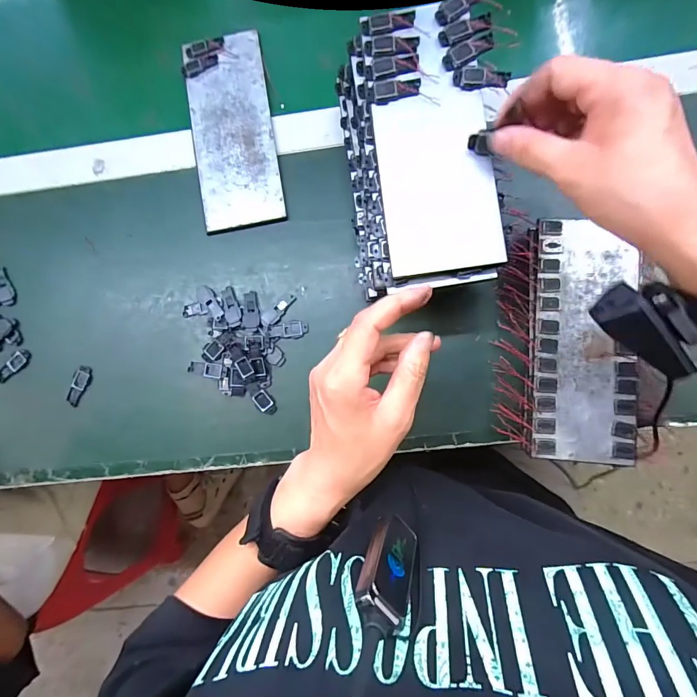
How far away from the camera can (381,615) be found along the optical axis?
7.34 inches

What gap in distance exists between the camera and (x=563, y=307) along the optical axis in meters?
0.326

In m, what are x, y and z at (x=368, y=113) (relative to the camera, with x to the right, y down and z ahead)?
(0.015, -0.177, 0.294)

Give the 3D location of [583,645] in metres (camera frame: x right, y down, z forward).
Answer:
(0.105, 0.133, 0.175)

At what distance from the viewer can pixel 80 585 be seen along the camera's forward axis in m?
0.745

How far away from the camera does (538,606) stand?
196 millimetres

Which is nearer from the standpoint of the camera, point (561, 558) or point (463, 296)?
point (561, 558)

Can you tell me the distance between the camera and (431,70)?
286mm

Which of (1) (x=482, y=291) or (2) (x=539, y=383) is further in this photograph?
(1) (x=482, y=291)

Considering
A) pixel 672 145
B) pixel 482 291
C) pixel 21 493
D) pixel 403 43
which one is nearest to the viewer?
pixel 672 145

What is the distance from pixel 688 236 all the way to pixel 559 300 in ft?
0.420

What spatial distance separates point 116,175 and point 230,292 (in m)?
0.179

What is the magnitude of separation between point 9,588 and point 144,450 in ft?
1.382

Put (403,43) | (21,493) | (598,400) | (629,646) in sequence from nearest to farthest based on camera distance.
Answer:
(629,646) < (403,43) < (598,400) < (21,493)

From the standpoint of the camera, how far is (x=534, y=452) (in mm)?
318

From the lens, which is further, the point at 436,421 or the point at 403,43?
the point at 436,421

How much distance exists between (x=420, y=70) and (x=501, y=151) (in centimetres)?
9.3

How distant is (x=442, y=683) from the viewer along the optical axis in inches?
6.87

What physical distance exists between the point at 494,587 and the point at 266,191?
36.5 centimetres

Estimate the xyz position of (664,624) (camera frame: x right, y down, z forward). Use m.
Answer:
(0.139, 0.122, 0.172)

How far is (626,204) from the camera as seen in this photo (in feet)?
0.690

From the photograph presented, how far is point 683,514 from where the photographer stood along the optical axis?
0.954 meters

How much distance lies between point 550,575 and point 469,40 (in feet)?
1.158
